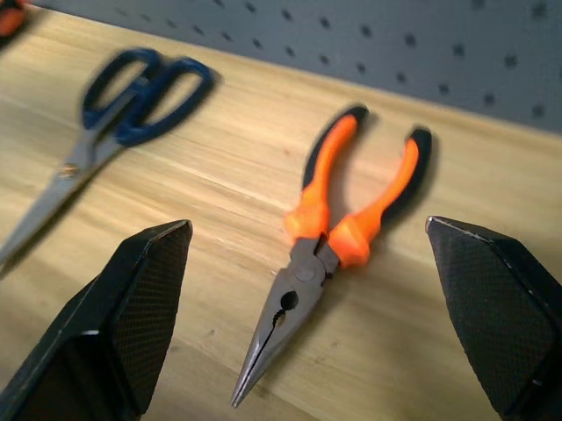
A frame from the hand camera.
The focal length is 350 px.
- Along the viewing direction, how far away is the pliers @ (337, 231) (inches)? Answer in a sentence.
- It's 6.3 inches away.
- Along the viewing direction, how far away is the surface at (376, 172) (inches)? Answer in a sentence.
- It's 7.3 inches away.
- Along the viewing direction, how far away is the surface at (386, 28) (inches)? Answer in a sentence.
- It's 7.1 inches away.
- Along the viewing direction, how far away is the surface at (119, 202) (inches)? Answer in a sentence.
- It's 7.8 inches away.
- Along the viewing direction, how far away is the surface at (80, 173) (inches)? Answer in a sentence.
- It's 8.3 inches away.
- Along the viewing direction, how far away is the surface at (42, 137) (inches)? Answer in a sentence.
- It's 9.3 inches away.
